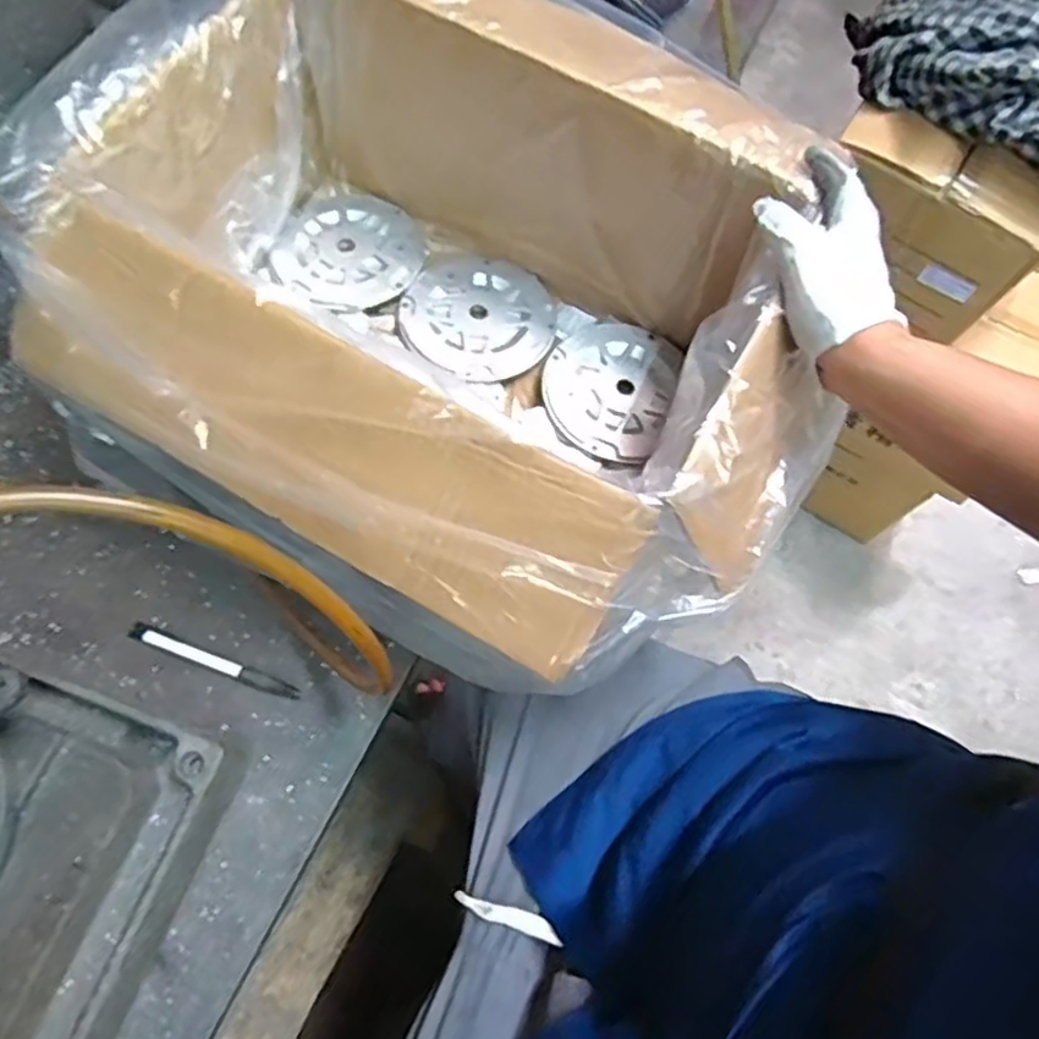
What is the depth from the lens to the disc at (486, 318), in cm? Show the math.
Opposite edges: (396, 318), (557, 318)
True size across the line of sight ~ 14.5 cm
Apparent size = 557 - 396 = 161 px
Focal length ~ 760 px
Depth = focal length * true size / apparent size = 760 * 14.5 / 161 = 68.4 cm
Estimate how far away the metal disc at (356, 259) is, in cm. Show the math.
Opposite edges: (269, 252), (425, 251)
True size across the line of sight ~ 14.3 cm
Apparent size = sqrt((425 - 269)**2 + (252 - 251)**2) = 156 px
Depth = focal length * true size / apparent size = 760 * 14.3 / 156 = 69.7 cm
